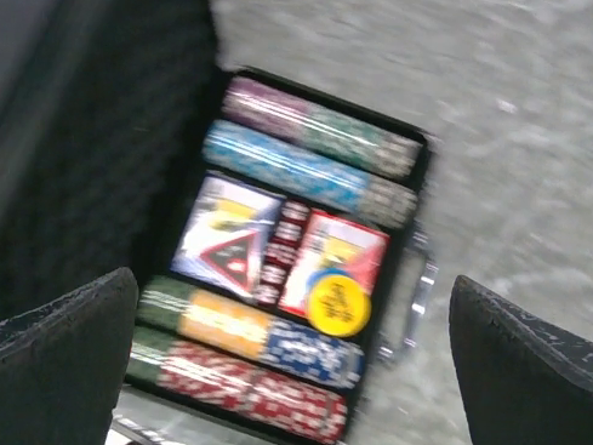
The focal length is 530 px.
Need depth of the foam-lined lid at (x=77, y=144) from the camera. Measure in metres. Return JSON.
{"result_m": 0.276}
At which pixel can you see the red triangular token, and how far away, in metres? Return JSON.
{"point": [228, 245], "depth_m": 0.443}
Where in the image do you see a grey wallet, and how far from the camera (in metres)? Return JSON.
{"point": null, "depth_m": null}
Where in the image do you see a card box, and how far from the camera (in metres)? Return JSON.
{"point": [342, 252], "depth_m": 0.453}
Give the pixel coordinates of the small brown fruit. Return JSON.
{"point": null}
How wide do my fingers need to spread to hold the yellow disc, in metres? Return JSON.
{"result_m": 0.054}
